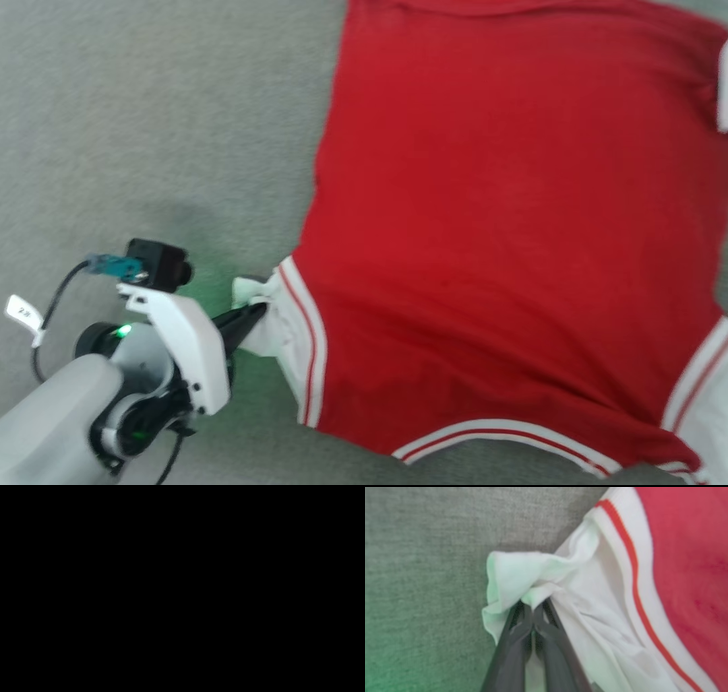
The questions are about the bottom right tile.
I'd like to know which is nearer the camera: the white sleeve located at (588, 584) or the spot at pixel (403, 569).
spot at pixel (403, 569)
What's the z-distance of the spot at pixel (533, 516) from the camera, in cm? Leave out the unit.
7.8
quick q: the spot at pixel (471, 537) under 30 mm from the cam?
no
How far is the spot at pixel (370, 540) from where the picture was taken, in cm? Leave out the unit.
6.2
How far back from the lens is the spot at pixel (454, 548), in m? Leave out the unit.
0.071
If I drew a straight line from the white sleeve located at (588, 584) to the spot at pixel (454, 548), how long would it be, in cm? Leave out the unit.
5.7
